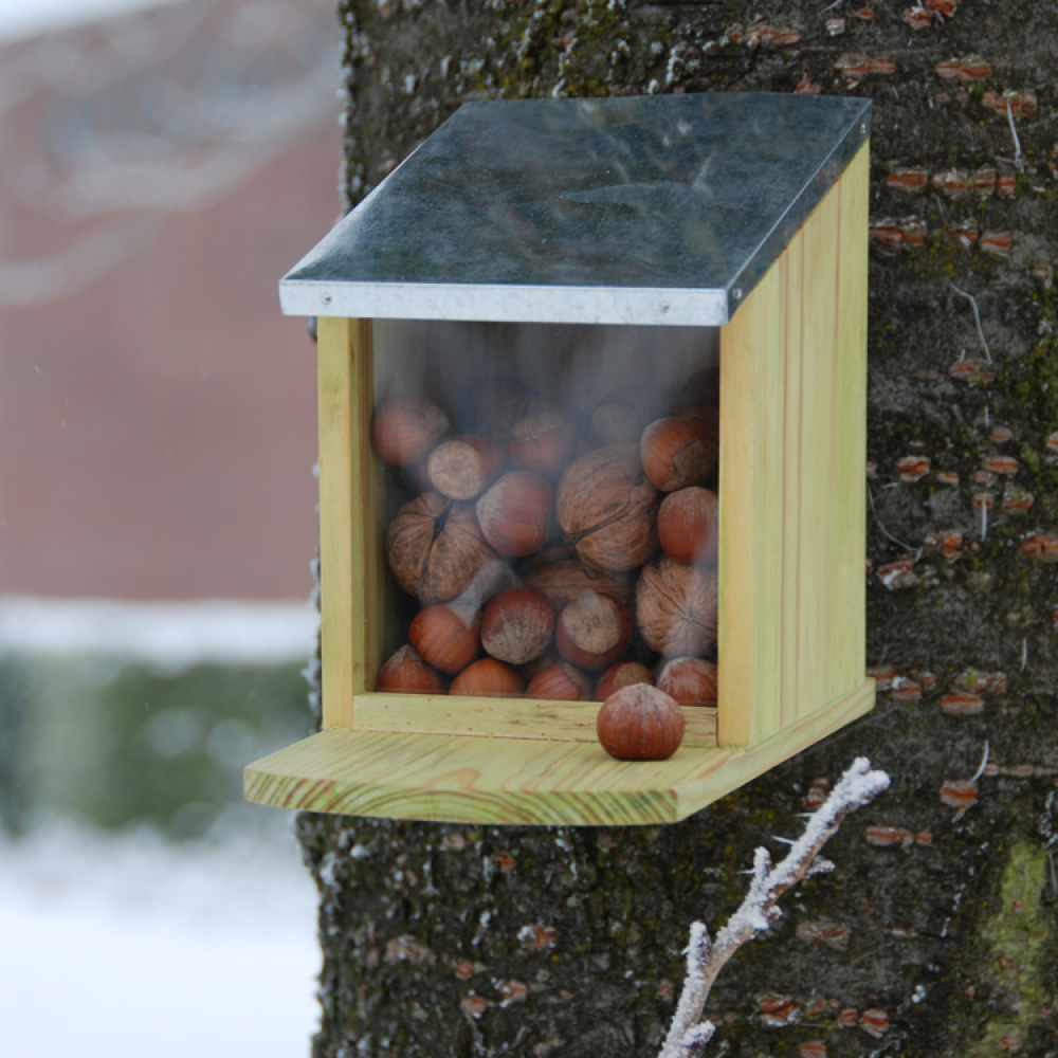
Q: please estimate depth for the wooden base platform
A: approx. 0.564 meters
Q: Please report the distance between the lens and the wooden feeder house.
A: approx. 0.635 meters
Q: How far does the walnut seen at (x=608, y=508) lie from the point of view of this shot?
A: approx. 0.631 meters
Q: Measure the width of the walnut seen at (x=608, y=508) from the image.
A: approx. 0.030 meters
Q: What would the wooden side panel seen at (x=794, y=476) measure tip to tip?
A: approx. 0.175 meters
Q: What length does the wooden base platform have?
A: approx. 0.168 meters
